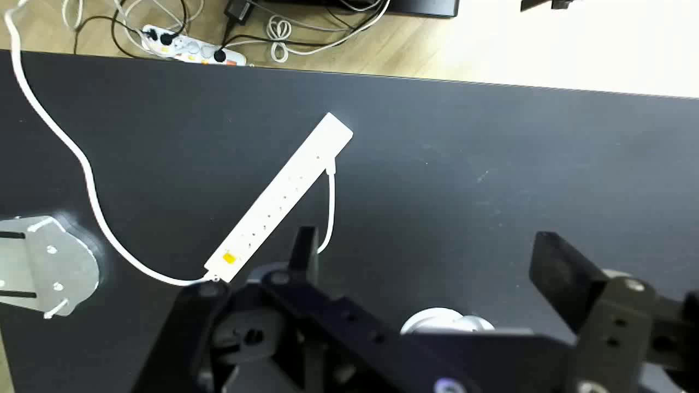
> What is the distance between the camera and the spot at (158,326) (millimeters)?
737
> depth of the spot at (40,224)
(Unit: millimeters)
652
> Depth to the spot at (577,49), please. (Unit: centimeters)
150.3
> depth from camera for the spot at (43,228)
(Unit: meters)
0.659
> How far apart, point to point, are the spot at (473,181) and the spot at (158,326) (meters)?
0.619
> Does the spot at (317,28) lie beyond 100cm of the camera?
Yes.
